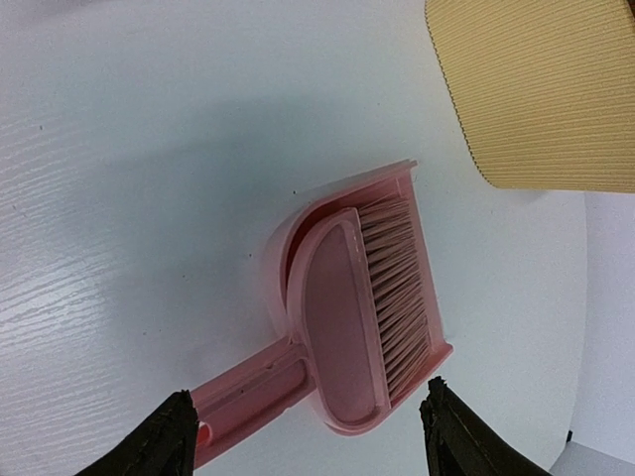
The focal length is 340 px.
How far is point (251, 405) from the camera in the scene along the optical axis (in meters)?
0.12

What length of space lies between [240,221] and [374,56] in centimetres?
14.4

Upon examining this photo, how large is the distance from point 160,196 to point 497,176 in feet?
0.81

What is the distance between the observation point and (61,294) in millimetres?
129

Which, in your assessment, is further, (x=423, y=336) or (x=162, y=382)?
(x=423, y=336)

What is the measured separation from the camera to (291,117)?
0.18m

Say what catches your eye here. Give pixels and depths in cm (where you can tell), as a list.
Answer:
- pink hand brush [337, 317]: 16.3 cm
- pink dustpan [282, 247]

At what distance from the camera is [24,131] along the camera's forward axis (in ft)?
0.38

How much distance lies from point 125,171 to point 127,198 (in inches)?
0.52

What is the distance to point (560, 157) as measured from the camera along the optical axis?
0.611 ft

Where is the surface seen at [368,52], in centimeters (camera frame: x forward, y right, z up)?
(20.3, 3.9, 12.5)

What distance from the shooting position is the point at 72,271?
0.13 m

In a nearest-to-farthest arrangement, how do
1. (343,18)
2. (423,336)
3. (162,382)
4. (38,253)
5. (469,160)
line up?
(38,253), (162,382), (343,18), (423,336), (469,160)

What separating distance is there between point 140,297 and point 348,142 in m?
0.14

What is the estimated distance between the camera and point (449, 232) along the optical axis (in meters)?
0.24

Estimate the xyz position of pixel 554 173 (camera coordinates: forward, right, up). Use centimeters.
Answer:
(20.0, 17.6, 4.8)

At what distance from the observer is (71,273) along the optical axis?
0.13m

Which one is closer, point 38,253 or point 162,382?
point 38,253
